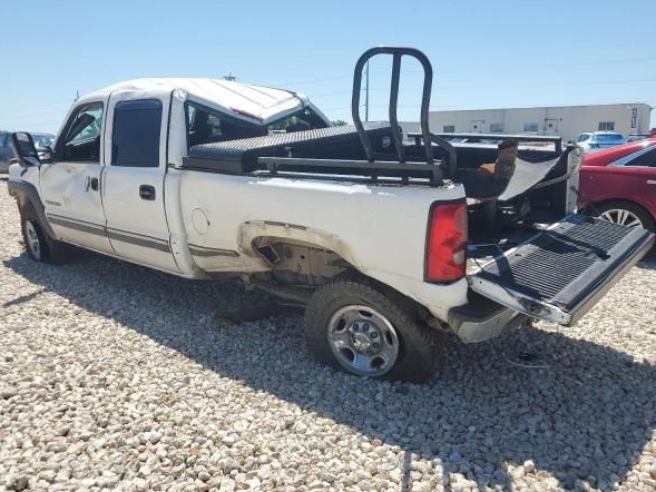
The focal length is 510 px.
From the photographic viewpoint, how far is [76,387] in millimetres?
3388

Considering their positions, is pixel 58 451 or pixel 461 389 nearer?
pixel 58 451

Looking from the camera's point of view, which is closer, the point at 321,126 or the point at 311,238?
the point at 311,238

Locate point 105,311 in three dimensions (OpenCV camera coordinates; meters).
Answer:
(-2.07, 0.61, 4.75)

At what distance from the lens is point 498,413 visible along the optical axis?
10.1ft

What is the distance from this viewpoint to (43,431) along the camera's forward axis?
292 cm

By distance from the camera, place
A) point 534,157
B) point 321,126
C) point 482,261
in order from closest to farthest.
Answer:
point 482,261
point 534,157
point 321,126

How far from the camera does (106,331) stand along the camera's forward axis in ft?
14.1

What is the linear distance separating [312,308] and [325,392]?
55cm

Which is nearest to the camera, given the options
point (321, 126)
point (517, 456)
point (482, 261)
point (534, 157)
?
point (517, 456)

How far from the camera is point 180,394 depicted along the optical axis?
10.8ft

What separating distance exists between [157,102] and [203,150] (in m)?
0.83

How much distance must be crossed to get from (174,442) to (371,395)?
120 centimetres

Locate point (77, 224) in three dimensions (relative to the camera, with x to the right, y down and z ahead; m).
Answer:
(-2.56, -0.22, 5.22)

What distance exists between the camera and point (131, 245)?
4584 mm

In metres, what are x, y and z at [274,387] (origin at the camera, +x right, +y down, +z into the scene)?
(-0.35, 0.94, 3.39)

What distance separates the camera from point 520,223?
4223 millimetres

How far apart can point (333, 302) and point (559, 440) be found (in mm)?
1510

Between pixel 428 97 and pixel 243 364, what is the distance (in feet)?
7.32

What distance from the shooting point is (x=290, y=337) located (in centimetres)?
416

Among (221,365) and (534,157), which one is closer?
(221,365)

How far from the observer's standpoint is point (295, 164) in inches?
132

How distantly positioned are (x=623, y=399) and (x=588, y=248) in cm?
100
